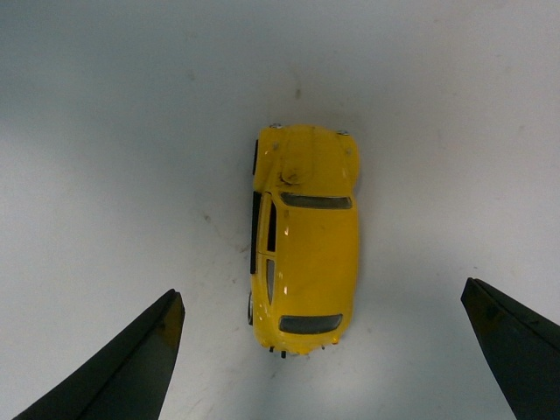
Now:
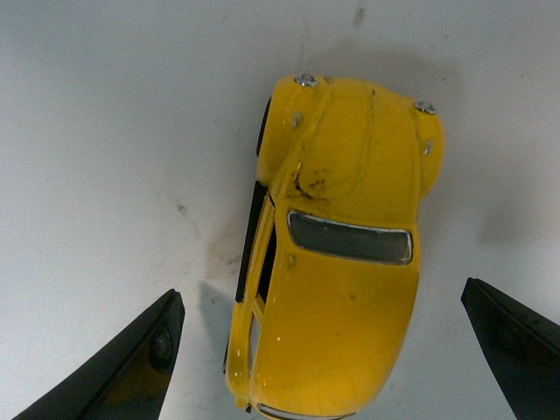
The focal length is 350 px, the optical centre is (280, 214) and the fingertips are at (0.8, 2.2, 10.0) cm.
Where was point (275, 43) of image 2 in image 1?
[251, 111]
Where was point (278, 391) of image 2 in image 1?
[292, 298]
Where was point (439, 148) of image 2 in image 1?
[355, 152]
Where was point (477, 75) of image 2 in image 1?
[370, 117]
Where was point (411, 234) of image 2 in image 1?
[349, 197]
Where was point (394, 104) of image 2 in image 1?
[326, 132]
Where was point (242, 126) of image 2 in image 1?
[240, 161]
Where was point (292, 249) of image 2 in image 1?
[286, 207]
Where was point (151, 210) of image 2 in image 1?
[187, 221]
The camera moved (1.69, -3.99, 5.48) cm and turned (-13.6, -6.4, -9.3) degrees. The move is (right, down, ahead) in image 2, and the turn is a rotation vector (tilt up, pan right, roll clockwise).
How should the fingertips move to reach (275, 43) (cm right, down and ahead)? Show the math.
In image 1: (251, 111)
Lens distortion: small
With the camera's turn undone = (251, 111) rotated by (13.6, 6.4, 9.3) degrees = (315, 12)
Shift in x = 315 − 275 = 40 px
Pixels from centre = 315 − 280 = 35 px
Depth = (focal length × move right − pixels from centre × move ahead) / shift = (350 × 1.69 − 35 × 5.48) / 40 = (591.5 − 191.8) / 40 = 399.7 / 40 = 10.0 cm
Right of the camera = (x − centre x) × depth / focal length = (275 − 280) × 10.0 / 350 = -0.1 cm
Down from the camera = (y − centre y) × depth / focal length = (43 − 214) × 10.0 / 350 = -4.9 cm
Offset = (right, down, depth) − fingertips = (-0.1, -4.9, 10.0) − (0.8, 2.2, 10.0) = (-0.9, -7.1, 0.0) cm
Between the fingers? no
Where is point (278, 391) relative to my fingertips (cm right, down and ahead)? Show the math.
In image 1: (292, 298)
Lens distortion: small
With the camera's turn undone = (292, 298) rotated by (13.6, 6.4, 9.3) degrees = (324, 218)
Shift in y = 218 − 391 = -173 px
Pixels from centre = 218 − 214 = 4 px
Depth = (focal length × move down − pixels from centre × move ahead) / shift = (350 × (-3.99) − 4 × 5.48) / (-173) = (-1396.5 − 21.92) / (-173) = -1418.42 / (-173) = 8.2 cm
Right of the camera = (x − centre x) × depth / focal length = (278 − 280) × 8.2 / 350 = 0.0 cm
Down from the camera = (y − centre y) × depth / focal length = (391 − 214) × 8.2 / 350 = 4.1 cm
Offset = (right, down, depth) − fingertips = (0.0, 4.1, 8.2) − (0.8, 2.2, 10.0) = (-0.8, 1.9, -1.8) cm
Between the fingers? maybe
